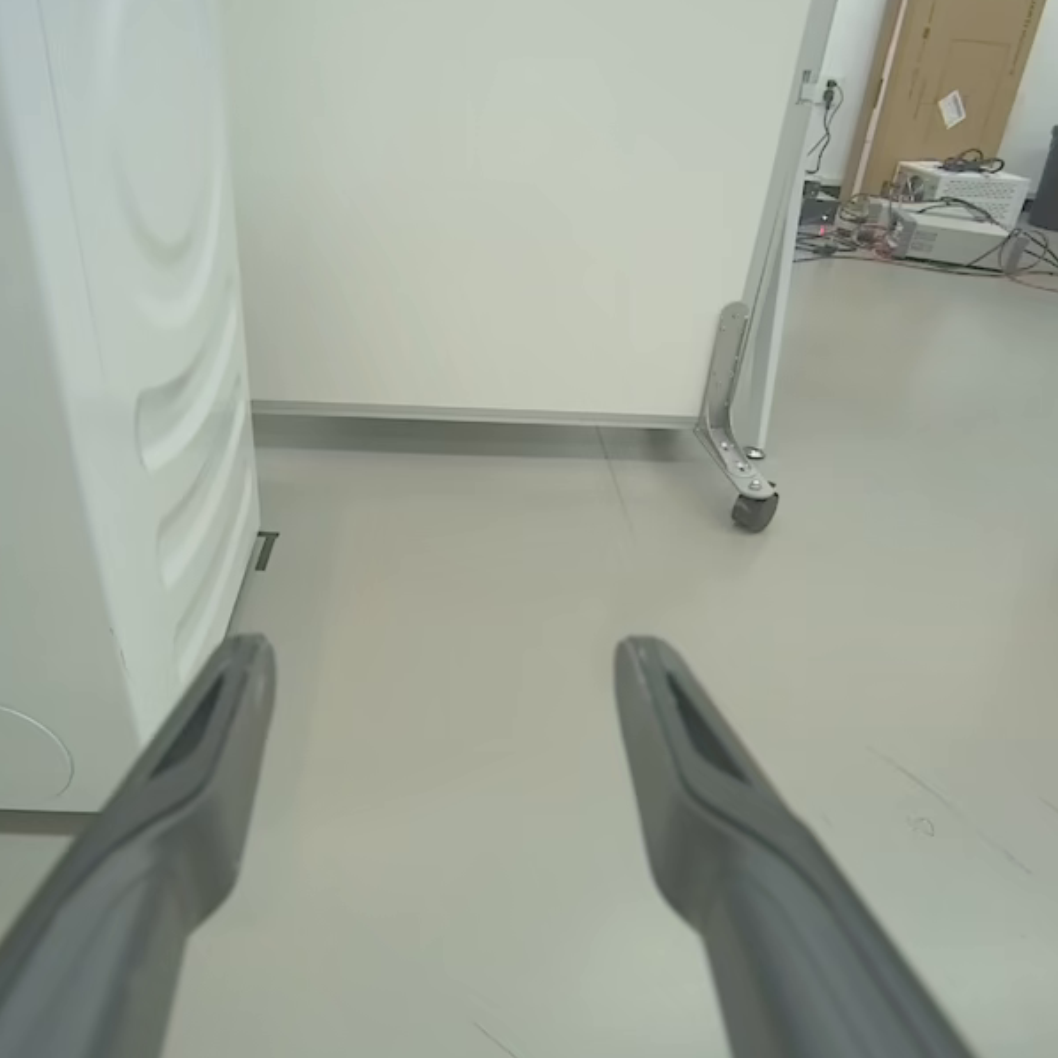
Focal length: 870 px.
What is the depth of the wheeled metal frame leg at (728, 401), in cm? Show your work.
Actual span ~ 26.8 cm
Endpoints: (717, 327), (748, 530)
Span in pixels = sqrt((748 - 717)**2 + (530 - 327)**2) = 205 px
Distance = focal length * actual span / span in pixels = 870 * 26.8 / 205 = 113.7 cm
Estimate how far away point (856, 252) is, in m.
2.364
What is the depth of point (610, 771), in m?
0.736
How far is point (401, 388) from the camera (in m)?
1.142
